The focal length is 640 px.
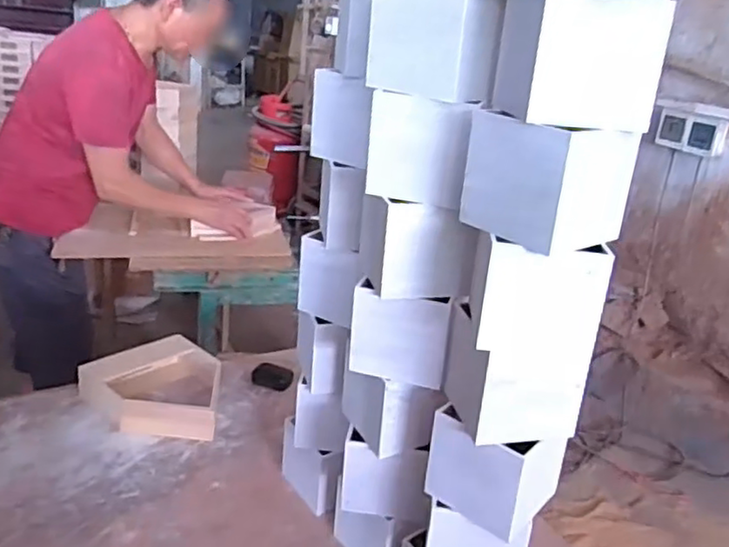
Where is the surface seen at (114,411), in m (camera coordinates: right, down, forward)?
(-0.418, 0.232, 1.121)

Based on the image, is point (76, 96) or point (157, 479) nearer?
point (157, 479)

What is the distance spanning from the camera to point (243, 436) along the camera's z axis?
3.763 ft

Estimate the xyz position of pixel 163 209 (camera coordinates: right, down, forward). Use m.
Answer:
(-0.535, -0.174, 1.760)

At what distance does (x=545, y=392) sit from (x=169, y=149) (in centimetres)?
161.1

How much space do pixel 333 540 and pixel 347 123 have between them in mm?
603

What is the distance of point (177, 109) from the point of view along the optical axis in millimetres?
2252

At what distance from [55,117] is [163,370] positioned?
790 millimetres

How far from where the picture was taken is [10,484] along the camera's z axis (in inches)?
39.10

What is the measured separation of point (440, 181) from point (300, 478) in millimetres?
554

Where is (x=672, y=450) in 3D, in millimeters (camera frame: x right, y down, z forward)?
(1156, 663, 2346)

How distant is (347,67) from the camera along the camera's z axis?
76.1 centimetres

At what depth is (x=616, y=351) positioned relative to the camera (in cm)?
246.6

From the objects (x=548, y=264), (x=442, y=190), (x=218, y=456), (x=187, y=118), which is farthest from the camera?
(x=187, y=118)

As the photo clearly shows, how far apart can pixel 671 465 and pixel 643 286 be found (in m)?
0.832

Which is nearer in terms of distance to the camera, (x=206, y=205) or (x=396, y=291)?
(x=396, y=291)

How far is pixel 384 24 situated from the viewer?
25.20 inches

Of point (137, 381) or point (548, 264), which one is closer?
point (548, 264)

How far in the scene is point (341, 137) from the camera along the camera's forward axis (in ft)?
2.591

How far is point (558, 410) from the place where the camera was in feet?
2.114

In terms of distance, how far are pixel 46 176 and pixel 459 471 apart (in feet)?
4.445

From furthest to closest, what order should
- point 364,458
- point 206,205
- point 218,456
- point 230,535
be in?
point 206,205 > point 218,456 > point 230,535 > point 364,458

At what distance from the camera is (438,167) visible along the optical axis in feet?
2.154
